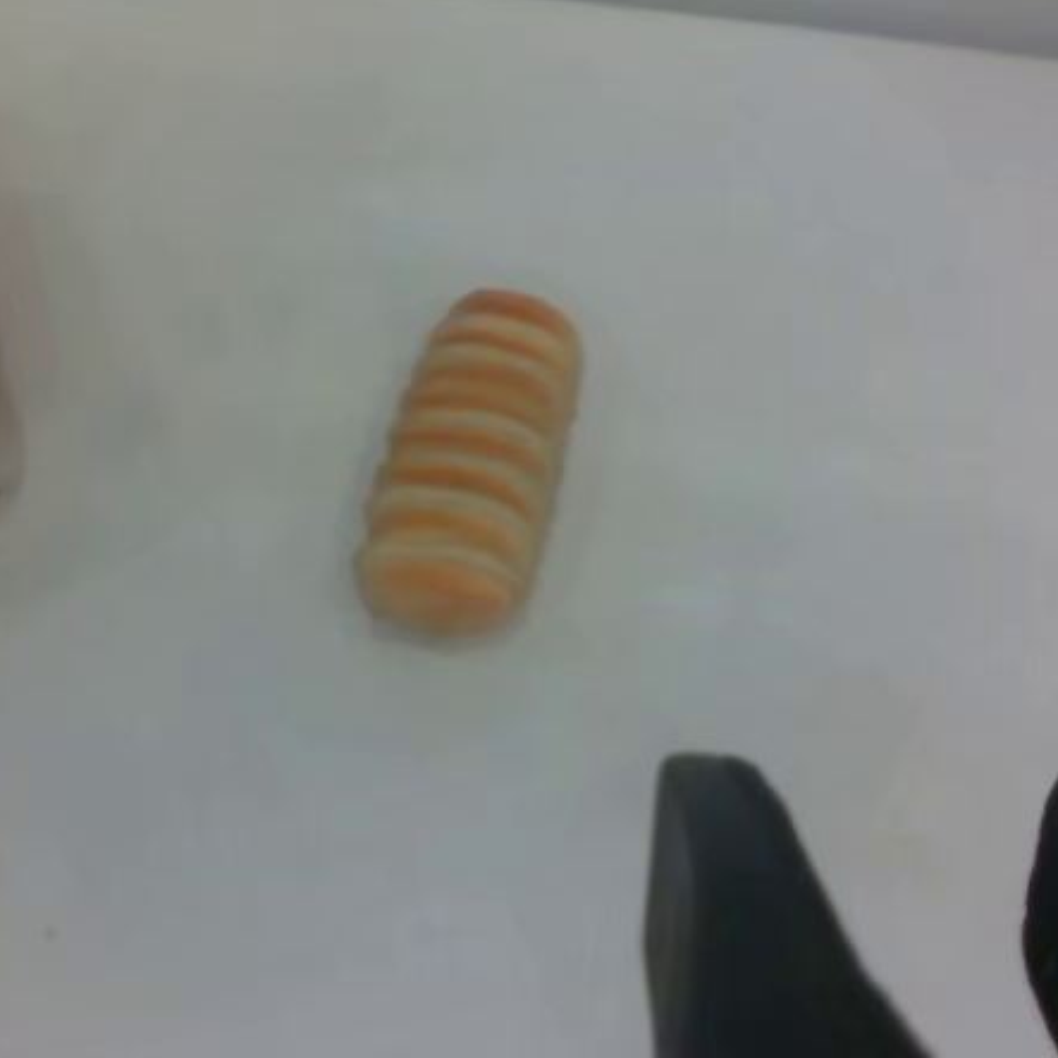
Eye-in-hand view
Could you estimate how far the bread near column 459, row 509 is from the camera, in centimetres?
50.0 centimetres
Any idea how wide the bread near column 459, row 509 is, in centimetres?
6.1 centimetres
